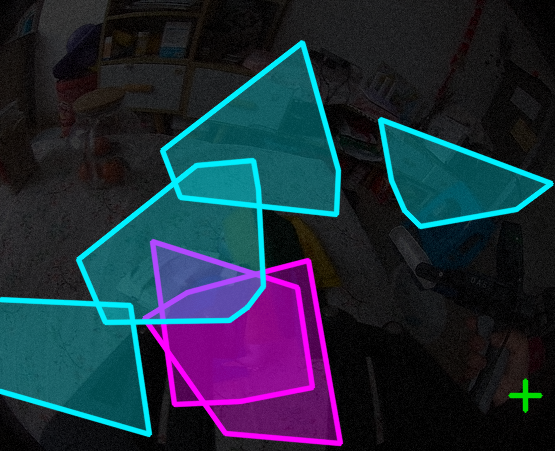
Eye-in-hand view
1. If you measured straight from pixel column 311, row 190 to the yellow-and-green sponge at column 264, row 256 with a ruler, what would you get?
Roughly 31.5 cm in a straight line.
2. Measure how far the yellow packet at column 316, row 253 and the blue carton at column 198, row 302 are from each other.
The distance is about 16.8 cm.
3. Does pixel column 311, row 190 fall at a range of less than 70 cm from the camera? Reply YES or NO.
YES.
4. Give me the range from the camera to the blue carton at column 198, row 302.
I'd estimate 18.3 cm.
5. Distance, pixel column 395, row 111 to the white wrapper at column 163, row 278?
Looks like 117.2 cm.
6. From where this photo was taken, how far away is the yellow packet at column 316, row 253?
28.3 cm or so.
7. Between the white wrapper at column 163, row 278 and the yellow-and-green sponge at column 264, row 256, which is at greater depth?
That's the white wrapper.
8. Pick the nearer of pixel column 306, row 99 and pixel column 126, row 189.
That would be pixel column 126, row 189.
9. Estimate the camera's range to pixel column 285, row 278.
Somewhere near 10.8 cm.
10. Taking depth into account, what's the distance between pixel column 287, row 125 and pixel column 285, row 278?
I get 81.0 cm.
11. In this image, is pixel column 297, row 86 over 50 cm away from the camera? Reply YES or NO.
YES.
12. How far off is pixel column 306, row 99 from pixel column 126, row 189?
70.2 cm or so.
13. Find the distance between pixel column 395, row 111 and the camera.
Pixel column 395, row 111 sits about 85.0 cm away.
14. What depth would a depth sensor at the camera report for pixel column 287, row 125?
80.7 cm or so.
